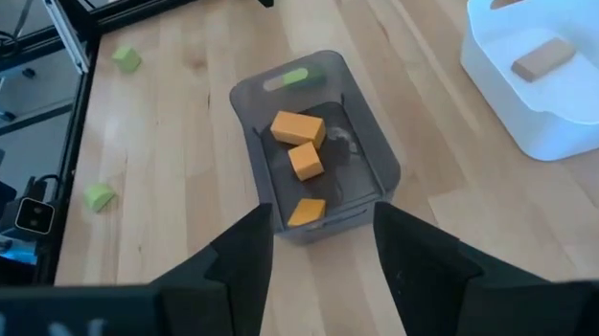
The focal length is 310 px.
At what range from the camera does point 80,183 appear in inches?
18.42

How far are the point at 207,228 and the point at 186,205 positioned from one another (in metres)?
0.05

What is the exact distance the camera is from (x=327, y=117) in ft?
1.37

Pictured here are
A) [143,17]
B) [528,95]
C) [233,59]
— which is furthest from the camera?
[143,17]

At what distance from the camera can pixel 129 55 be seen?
558 millimetres

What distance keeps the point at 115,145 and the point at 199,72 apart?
0.588ft

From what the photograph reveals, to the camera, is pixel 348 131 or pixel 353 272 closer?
pixel 353 272

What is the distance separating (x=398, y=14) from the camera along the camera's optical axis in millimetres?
481

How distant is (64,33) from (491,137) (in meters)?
0.74

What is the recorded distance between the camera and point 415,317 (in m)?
0.08

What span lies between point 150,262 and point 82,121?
32.7 cm

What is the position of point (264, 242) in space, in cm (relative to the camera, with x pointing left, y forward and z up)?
(0.9, 8.4, -2.0)

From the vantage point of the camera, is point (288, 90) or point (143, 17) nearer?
point (288, 90)

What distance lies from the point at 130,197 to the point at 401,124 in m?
0.38

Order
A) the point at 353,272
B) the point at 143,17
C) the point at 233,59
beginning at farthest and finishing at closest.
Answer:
the point at 143,17
the point at 233,59
the point at 353,272

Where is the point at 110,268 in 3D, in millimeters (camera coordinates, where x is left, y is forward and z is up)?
(236, 386, -126)

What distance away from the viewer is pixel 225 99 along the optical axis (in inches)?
18.90

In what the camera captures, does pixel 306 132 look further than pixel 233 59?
No

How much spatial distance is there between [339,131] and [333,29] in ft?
0.66

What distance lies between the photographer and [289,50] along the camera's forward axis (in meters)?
0.50

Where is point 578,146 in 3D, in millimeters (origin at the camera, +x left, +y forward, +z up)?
(-272, 303, 21)

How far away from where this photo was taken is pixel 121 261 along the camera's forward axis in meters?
0.39

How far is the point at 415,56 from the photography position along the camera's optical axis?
434mm
